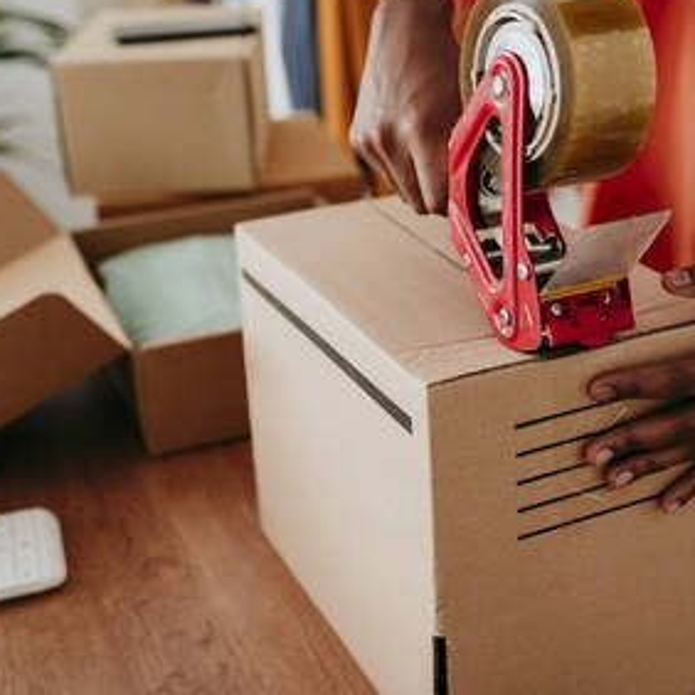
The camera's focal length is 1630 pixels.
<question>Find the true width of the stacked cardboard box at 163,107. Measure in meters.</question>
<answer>roughly 0.205m</answer>
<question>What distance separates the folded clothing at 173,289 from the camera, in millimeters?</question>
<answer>Roughly 1408mm.</answer>
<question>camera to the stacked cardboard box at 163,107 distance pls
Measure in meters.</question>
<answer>Its depth is about 1.613m.</answer>
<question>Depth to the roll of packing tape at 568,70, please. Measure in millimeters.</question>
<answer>The depth is 883mm.</answer>
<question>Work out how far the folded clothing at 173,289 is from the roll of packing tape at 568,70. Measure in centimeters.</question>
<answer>It comes to 61.2cm.</answer>
